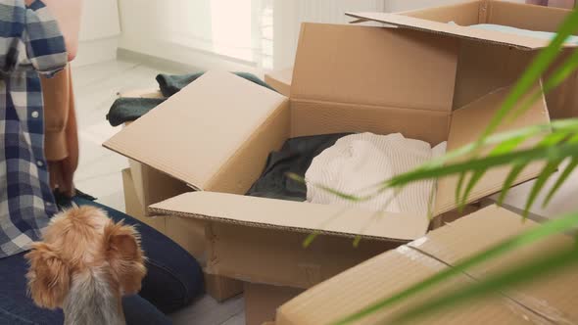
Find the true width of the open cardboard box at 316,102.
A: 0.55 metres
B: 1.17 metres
A

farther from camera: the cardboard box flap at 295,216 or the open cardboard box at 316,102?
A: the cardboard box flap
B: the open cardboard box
B

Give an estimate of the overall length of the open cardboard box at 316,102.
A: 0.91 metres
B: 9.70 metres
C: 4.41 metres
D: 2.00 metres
A

